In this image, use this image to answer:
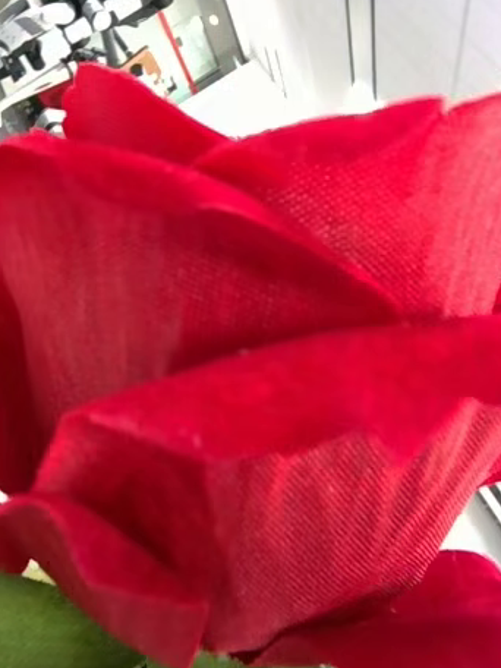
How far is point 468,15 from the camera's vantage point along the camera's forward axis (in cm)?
329.9

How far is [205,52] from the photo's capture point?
6218 millimetres

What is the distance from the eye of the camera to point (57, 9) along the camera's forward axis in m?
2.27

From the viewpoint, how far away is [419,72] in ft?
13.14

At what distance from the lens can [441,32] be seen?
3.59 metres

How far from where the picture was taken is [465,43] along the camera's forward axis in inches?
135.58

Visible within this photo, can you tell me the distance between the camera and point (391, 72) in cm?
432.9

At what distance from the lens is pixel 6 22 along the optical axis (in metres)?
2.29
